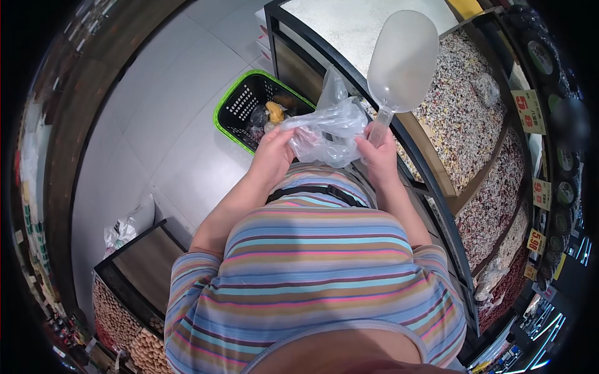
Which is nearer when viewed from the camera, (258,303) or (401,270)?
(258,303)

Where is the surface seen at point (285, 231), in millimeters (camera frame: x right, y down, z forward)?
(-20, 45, 227)

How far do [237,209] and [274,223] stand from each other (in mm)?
107

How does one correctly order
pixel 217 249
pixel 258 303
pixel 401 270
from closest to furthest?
pixel 258 303, pixel 401 270, pixel 217 249

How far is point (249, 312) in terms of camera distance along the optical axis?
0.498ft

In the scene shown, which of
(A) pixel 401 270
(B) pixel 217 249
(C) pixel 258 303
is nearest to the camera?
(C) pixel 258 303

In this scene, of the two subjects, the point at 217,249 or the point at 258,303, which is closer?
the point at 258,303

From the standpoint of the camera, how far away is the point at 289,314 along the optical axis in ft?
0.494

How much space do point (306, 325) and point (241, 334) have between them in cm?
6.1

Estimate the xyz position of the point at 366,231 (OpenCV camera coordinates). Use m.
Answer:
(0.081, 0.048, 0.232)

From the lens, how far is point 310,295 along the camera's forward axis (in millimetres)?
168

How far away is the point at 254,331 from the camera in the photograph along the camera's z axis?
0.135 m

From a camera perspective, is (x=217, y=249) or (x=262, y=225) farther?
(x=217, y=249)

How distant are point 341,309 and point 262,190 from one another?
228 mm

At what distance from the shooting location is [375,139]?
308 millimetres

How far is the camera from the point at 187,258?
259 millimetres

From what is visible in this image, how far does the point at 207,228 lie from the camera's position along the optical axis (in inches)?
12.52

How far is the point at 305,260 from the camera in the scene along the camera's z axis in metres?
0.205

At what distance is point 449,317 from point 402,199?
23.0 centimetres

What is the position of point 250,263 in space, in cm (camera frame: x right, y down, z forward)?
(-6.0, 8.0, 20.2)

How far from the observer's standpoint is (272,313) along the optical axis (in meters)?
0.152

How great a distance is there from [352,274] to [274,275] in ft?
0.272

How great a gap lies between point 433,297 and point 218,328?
9.41 inches
